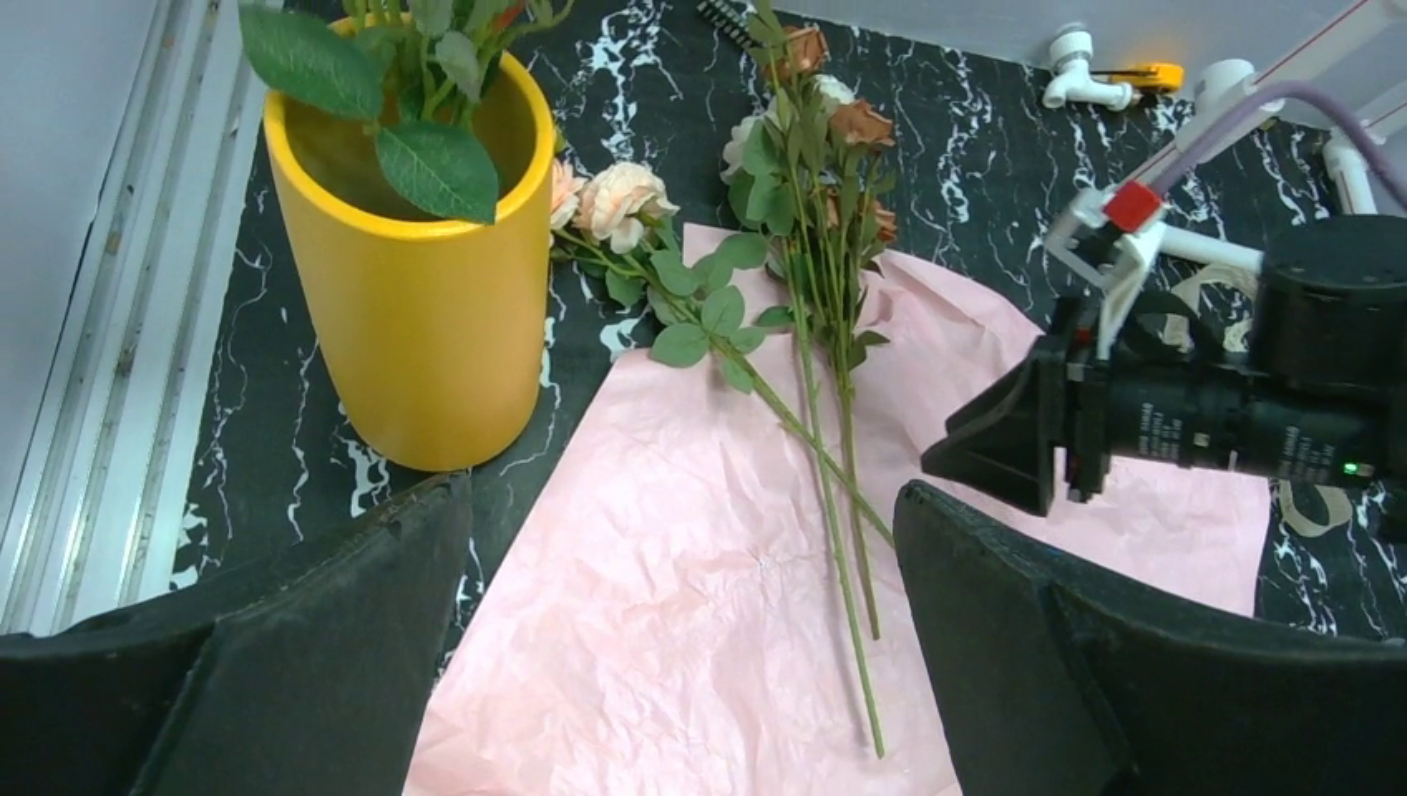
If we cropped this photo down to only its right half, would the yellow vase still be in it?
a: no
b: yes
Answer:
a
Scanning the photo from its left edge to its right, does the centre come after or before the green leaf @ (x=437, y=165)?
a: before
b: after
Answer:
b
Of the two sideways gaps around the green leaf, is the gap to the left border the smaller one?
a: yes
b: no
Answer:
a
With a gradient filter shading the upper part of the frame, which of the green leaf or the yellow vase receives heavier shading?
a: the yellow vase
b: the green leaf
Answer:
b
